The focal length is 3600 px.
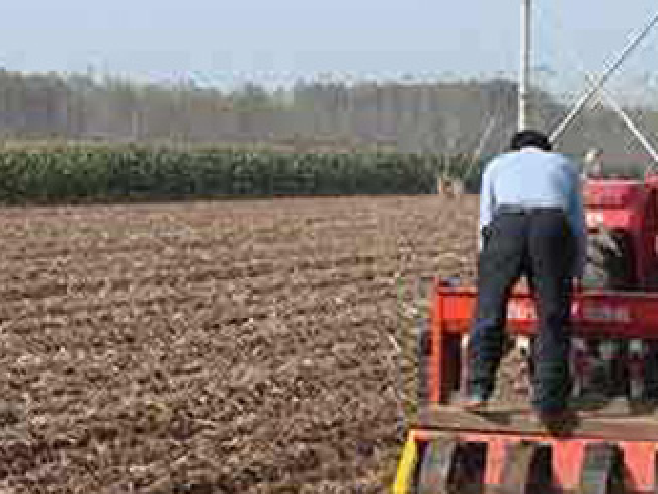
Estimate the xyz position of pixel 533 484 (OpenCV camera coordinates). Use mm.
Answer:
(875, 1018, 15383)

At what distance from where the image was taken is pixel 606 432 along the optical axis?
15.4 m

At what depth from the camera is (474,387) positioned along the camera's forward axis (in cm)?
1587

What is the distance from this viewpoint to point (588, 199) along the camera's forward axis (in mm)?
16992

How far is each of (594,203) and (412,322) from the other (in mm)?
14408

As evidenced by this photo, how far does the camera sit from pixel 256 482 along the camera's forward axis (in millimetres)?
17132

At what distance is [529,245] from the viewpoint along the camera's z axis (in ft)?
51.1

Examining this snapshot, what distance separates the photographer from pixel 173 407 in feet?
68.7

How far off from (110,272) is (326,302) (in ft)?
18.7

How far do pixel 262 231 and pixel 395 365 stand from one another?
29800 millimetres

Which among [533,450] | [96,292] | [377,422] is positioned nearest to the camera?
[533,450]

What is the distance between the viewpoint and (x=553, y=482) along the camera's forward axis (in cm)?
1552

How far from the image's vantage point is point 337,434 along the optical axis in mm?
19780

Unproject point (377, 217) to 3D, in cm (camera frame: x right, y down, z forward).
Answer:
(93, -56, 6894)

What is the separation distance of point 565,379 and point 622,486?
0.52m

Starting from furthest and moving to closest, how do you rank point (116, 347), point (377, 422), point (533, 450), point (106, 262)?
point (106, 262)
point (116, 347)
point (377, 422)
point (533, 450)

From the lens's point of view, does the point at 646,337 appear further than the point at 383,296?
No

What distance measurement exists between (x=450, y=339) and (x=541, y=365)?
4.42 feet

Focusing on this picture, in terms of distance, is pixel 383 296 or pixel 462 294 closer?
pixel 462 294

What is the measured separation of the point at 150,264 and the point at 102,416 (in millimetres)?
21058

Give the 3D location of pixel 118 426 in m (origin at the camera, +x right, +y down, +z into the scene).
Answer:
(-1.15, 0.98, 19.64)

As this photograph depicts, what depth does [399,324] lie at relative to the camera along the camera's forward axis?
3077 cm

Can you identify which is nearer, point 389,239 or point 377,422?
point 377,422
